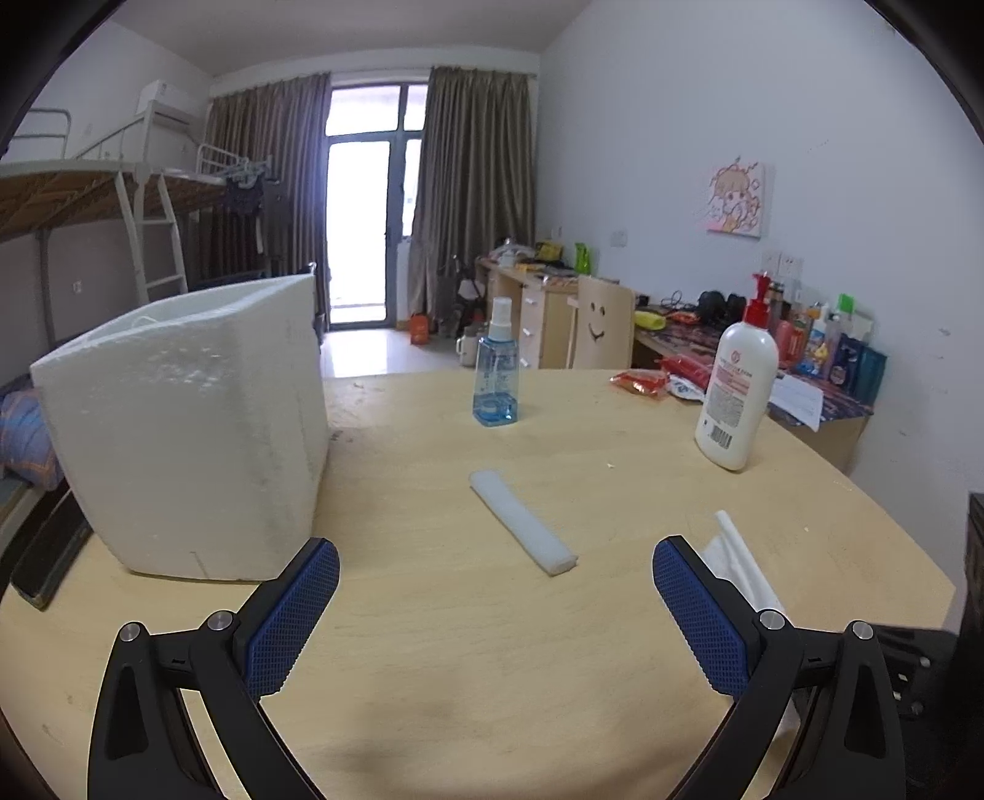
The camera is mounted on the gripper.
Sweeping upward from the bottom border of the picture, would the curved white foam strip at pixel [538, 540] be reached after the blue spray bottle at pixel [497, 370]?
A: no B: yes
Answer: A
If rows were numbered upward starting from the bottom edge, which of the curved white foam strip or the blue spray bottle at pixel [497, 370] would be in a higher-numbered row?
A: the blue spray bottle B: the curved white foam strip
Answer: A
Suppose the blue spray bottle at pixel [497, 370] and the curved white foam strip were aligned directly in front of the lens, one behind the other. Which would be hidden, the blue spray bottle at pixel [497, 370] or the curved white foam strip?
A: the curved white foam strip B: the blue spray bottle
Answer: B
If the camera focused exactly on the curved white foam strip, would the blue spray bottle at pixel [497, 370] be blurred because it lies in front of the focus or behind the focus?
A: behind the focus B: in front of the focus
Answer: A
